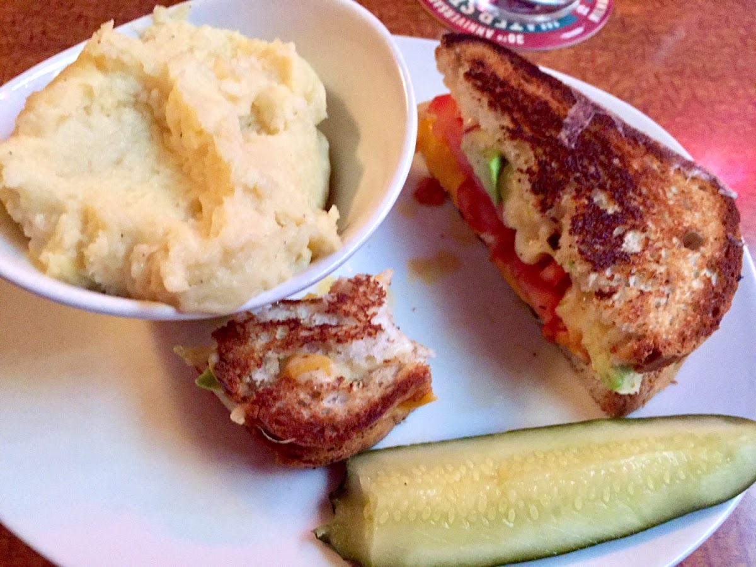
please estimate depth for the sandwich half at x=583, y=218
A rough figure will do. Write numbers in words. Two hundred fifty-three millimetres.
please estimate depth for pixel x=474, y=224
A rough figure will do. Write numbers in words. Two hundred eighty millimetres.
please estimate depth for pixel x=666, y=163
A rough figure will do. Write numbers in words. Two hundred seventy millimetres.
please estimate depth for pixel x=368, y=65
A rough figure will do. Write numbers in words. Two hundred twenty-one millimetres.
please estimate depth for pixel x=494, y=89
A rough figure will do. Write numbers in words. Two hundred seventy millimetres.
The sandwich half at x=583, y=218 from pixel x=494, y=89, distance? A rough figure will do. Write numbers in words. Fifty-two millimetres.
